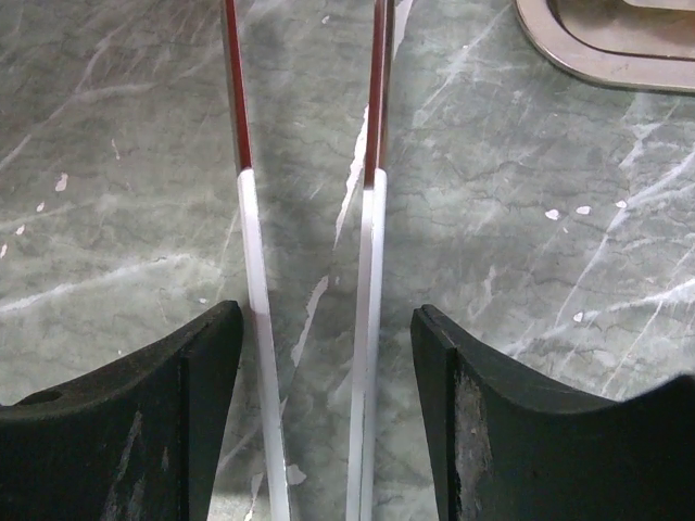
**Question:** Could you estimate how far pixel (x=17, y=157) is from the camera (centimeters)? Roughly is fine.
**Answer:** 17 cm.

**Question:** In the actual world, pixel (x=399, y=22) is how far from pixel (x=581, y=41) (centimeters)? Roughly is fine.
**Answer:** 7 cm.

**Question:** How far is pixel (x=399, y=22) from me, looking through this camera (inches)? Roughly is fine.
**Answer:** 7 in.

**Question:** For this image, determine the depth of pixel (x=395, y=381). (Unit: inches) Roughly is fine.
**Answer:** 6 in.

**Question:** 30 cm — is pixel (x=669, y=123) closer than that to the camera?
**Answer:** Yes.

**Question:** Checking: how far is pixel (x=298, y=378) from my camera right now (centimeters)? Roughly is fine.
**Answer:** 15 cm.

